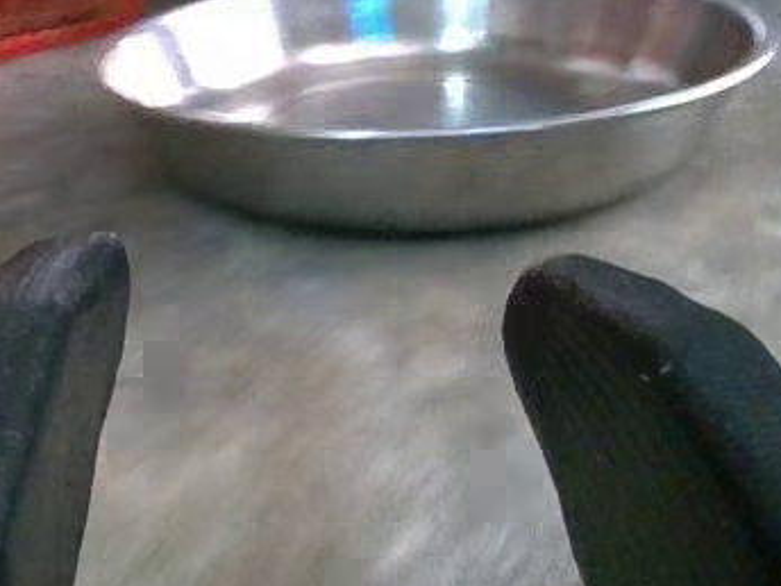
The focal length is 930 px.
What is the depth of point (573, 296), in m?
0.090
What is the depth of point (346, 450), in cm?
15.6
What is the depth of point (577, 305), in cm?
8.8
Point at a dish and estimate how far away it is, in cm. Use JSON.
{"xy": [432, 94], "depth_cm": 30.4}
